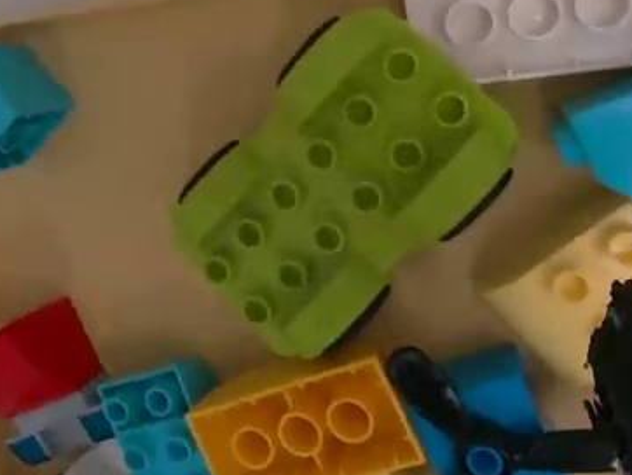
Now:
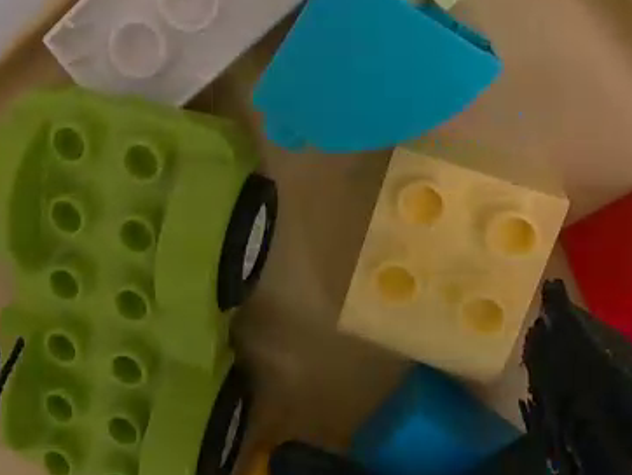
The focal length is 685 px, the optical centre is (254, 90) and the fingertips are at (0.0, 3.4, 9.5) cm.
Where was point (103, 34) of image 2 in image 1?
out of view
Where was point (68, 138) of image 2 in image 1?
[401, 62]
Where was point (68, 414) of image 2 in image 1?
[254, 243]
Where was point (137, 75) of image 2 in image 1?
[454, 39]
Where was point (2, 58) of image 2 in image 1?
out of view
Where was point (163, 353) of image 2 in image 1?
[352, 242]
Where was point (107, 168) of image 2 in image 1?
[418, 98]
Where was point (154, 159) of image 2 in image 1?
[461, 114]
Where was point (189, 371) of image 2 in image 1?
[365, 265]
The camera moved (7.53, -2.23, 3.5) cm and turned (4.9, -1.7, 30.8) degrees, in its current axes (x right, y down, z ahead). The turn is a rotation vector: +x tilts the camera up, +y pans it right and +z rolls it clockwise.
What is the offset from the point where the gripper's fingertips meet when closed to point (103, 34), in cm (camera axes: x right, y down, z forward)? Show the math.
Match in image 1: out of view, so can't triangulate
Estimated depth ≈ 15.0 cm
Right of the camera = (x - centre x) * depth / focal length = (103 - 254) * 15.0 / 685 = -3.3 cm
Down from the camera = (y - centre y) * depth / focal length = (34 - 90) * 15.0 / 685 = -1.2 cm
From the fingertips = (right, down, depth) - fingertips = (-3.3, -1.2, 15.0) - (0.0, 3.4, 9.5) = (-3.3, -4.6, 5.5) cm
Between the fingers? no
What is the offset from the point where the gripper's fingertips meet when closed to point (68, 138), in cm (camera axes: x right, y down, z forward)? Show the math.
Match in image 1: (401, 62)
Lens distortion: small
With the camera's turn undone = (401, 62) rotated by (-4.9, 1.7, -30.8) degrees = (401, 41)
Parallax in x = 401 - 68 = 333 px
Pixels from centre = 401 - 254 = 147 px
Depth = (focal length * move right - pixels from centre * move ahead) / parallax = (685 * 7.53 - 147 * 3.5) / 333 = (5158.05 - 514.5) / 333 = 4643.55 / 333 = 13.9 cm
Right of the camera = (x - centre x) * depth / focal length = (68 - 254) * 13.9 / 685 = -3.8 cm
Down from the camera = (y - centre y) * depth / focal length = (138 - 90) * 13.9 / 685 = 1.0 cm
From the fingertips = (right, down, depth) - fingertips = (-3.8, 1.0, 13.9) - (0.0, 3.4, 9.5) = (-3.8, -2.4, 4.4) cm
Between the fingers? no
